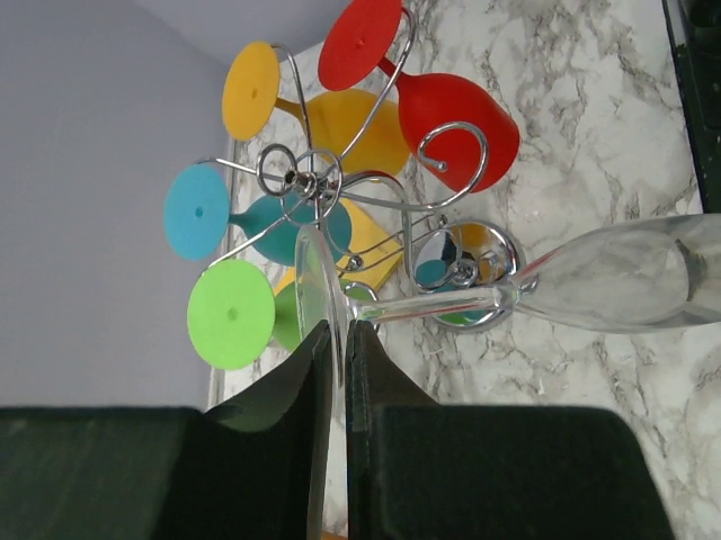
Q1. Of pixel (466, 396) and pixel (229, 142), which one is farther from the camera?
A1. pixel (229, 142)

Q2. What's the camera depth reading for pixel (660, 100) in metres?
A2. 0.490 m

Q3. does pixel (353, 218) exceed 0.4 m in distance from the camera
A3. yes

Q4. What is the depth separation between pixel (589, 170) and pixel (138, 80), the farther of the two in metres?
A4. 0.237 m

